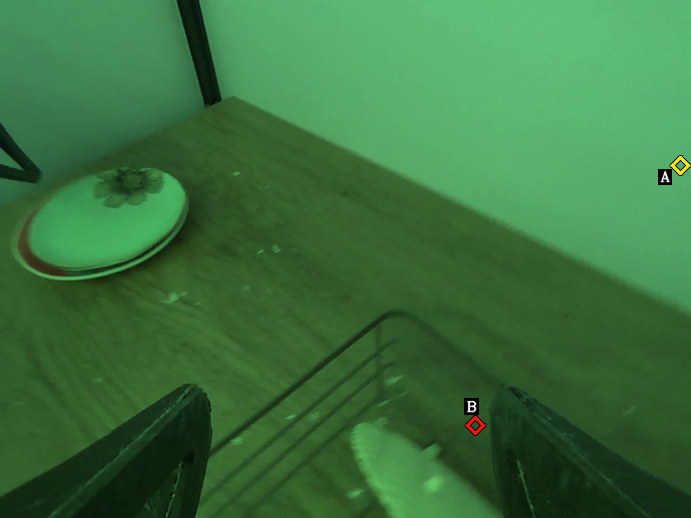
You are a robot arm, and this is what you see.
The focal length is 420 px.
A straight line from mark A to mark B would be 32 cm long.
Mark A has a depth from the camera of 41 cm.
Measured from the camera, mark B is 39 cm away.
